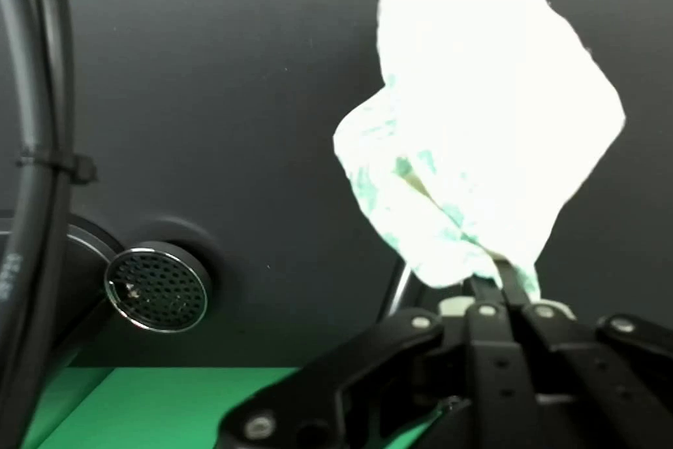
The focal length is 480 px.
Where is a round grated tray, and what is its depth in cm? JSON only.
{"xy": [159, 287], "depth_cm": 42.8}
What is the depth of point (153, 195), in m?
0.418
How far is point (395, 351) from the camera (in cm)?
10.9
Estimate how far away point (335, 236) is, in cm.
43.3
